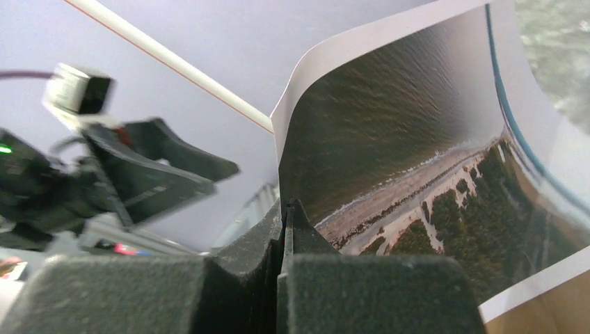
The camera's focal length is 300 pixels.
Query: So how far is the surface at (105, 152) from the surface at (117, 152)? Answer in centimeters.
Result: 1.1 cm
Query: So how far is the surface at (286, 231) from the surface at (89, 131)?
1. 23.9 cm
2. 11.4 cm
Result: 1
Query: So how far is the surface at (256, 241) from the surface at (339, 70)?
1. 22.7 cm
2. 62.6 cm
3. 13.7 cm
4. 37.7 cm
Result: 3
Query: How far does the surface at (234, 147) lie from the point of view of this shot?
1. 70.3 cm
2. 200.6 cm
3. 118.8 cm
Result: 1
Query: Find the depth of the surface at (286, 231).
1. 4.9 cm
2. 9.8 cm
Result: 2
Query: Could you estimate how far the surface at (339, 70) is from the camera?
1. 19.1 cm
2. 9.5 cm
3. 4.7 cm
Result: 1
